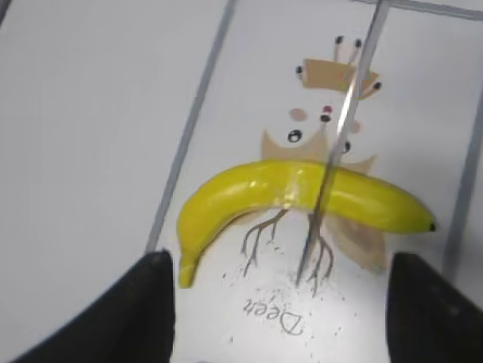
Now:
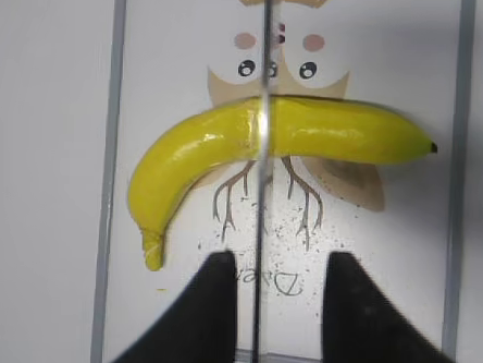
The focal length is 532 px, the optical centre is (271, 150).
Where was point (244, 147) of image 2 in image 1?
[280, 196]
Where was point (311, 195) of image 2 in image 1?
[325, 250]
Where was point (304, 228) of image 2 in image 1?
[314, 277]
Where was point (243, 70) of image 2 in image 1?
[291, 137]
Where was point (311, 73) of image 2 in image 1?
[345, 150]
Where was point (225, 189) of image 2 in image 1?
[256, 230]
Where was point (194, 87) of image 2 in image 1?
[249, 143]
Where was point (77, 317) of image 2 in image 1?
hidden
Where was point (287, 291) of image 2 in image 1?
[290, 330]
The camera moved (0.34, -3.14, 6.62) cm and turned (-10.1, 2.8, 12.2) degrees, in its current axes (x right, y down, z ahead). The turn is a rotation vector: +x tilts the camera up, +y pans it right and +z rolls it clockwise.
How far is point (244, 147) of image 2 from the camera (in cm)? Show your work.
Match in image 1: (280, 196)
Lens distortion: small
Corrected for the turn = (280, 196) rotated by (10.1, -2.8, -12.2) degrees = (254, 102)
Shift in y = 102 - 147 = -45 px
Pixels from centre = 102 - 150 = -48 px
Depth = (focal length × move down - pixels from centre × move ahead) / shift = (532 × (-3.14) - (-48) × 6.62) / (-45) = (-1670.48 - (-317.76)) / (-45) = -1352.72 / (-45) = 30.1 cm
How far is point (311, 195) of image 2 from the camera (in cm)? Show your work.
Match in image 1: (325, 250)
Lens distortion: small
Corrected for the turn = (325, 250) rotated by (10.1, -2.8, -12.2) degrees = (308, 145)
Shift in y = 145 - 195 = -50 px
Pixels from centre = 145 - 150 = -5 px
Depth = (focal length × move down - pixels from centre × move ahead) / shift = (532 × (-3.14) - (-5) × 6.62) / (-50) = (-1670.48 - (-33.1)) / (-50) = -1637.38 / (-50) = 32.7 cm
